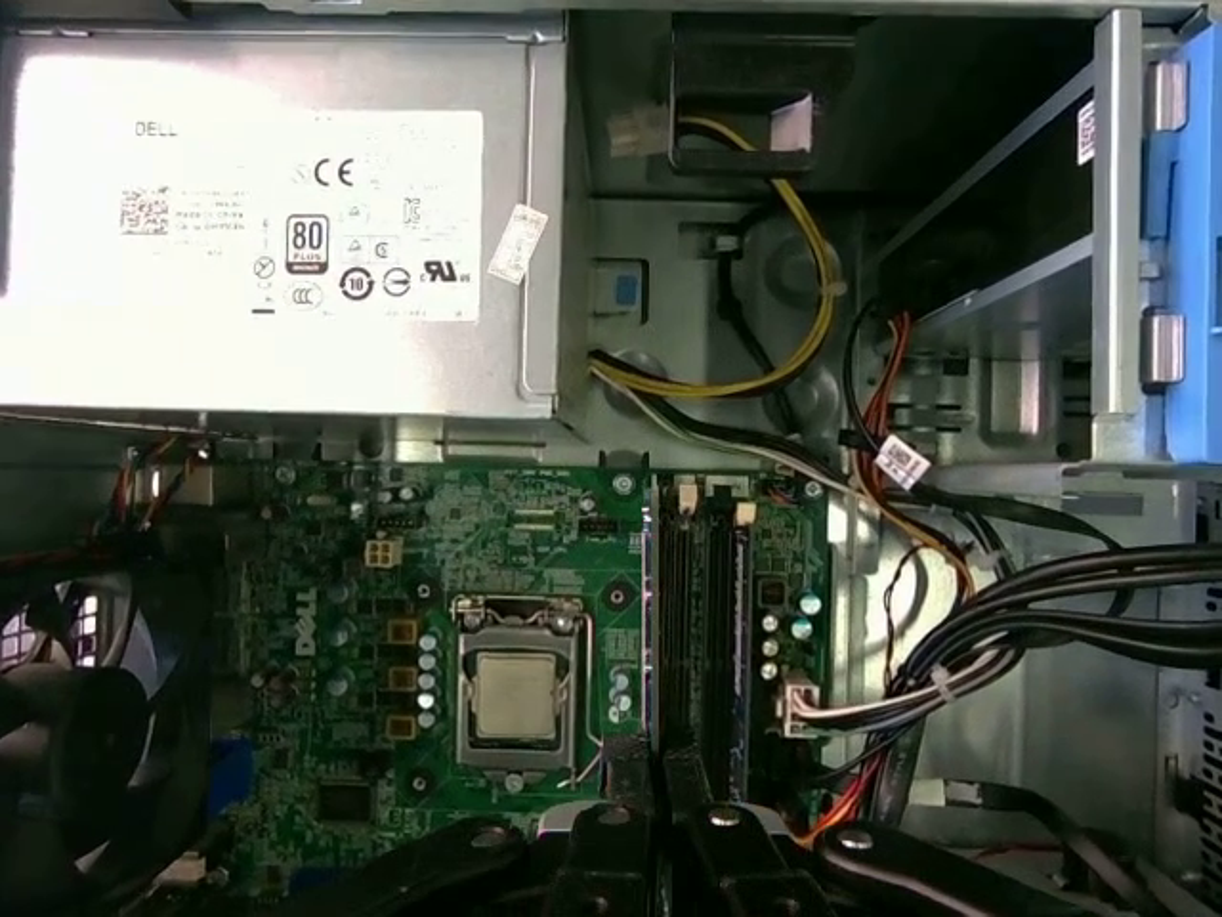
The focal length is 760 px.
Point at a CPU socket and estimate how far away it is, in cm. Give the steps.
Pixel: (520, 650)
Opposite edges: (516, 597), (516, 770)
Size in the image = 770 - 597 = 173 px
Physical size ≈ 6.6 cm
Distance = focal length × physical size / size in the image = 760 × 6.6 / 173 = 29.0 cm
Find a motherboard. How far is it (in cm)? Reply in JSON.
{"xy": [447, 629], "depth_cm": 29.2}
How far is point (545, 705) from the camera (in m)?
0.286
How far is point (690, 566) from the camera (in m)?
0.285
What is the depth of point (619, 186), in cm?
28.9
